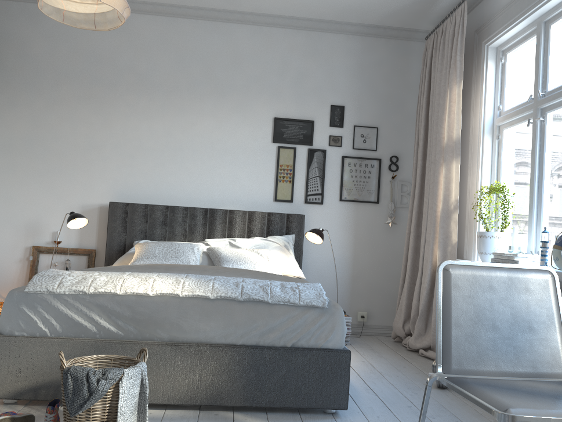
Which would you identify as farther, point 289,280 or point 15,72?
point 15,72

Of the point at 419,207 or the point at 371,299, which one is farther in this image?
the point at 371,299

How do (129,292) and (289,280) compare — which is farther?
(289,280)

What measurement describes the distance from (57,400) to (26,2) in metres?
3.79

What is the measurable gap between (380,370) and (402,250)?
1592 mm

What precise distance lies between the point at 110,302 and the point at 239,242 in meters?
2.02

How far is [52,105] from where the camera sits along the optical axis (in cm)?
452

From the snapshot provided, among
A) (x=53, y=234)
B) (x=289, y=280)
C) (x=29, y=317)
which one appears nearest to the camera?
(x=29, y=317)

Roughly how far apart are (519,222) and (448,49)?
1463 mm

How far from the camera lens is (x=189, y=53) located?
465cm

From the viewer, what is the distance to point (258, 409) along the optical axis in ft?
8.13

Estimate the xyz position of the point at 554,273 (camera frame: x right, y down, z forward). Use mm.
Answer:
(927, 210, 1736)

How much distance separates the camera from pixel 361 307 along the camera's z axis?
4686 mm

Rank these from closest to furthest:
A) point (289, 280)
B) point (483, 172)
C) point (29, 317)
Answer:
point (29, 317) < point (289, 280) < point (483, 172)

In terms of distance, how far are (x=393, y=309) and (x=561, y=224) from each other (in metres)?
1.98

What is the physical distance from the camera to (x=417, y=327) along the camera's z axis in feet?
12.9

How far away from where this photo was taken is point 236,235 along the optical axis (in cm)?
445

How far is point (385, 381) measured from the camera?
3134 mm

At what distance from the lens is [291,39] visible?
15.5ft

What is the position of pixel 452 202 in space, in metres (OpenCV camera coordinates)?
(1.26, -0.06, 3.76)

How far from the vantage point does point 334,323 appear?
247 cm

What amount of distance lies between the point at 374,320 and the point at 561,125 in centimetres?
236

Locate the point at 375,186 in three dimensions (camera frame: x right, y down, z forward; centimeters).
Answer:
(87, -23, 474)
